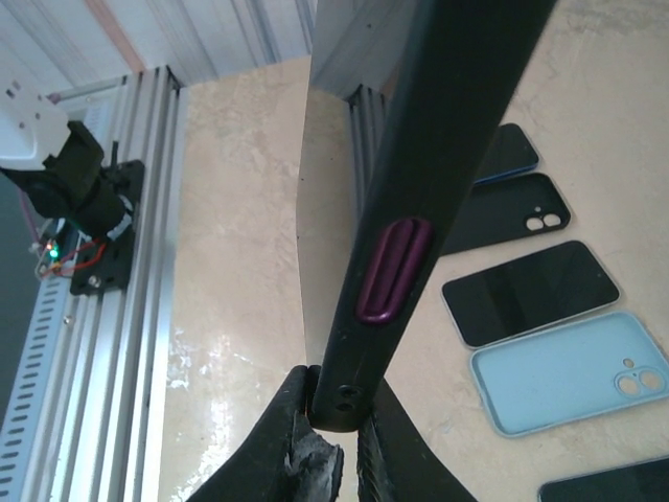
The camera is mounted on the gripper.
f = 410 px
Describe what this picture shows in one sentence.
A robot gripper holds a dark object with a purple slot over a beige surface, with phones and phone cases laid out on the right and a metal rail on the left.
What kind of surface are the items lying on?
A beige, marble-look tabletop
Does the camera see the black case at pixel x=500, y=217 at a greater distance than the spot at pixel x=180, y=67? Return a boolean.
false
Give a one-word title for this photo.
Phones
